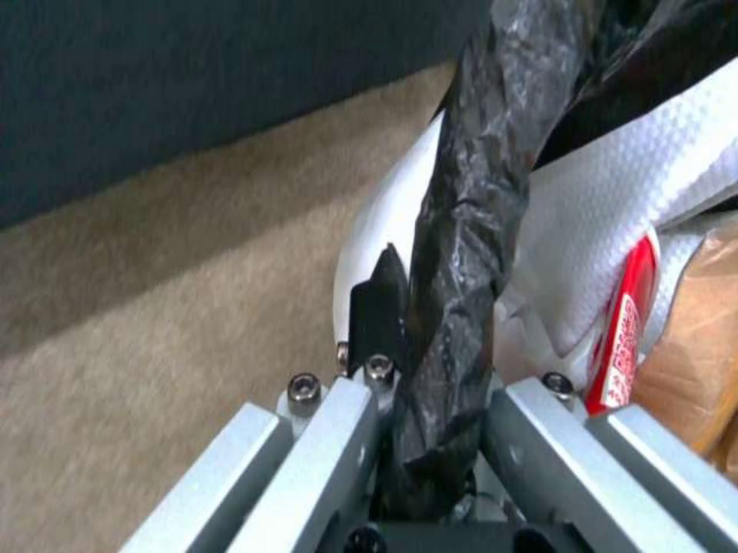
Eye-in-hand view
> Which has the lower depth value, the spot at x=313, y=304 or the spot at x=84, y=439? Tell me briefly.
The spot at x=84, y=439, it seems.
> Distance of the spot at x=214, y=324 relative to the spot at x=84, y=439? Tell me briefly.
roughly 13.3 cm
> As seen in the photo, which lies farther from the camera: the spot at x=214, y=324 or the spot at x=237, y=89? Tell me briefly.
The spot at x=214, y=324 lies farther out.
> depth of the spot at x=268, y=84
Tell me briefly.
22.2 cm, roughly.
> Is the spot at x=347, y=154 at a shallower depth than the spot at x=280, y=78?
no
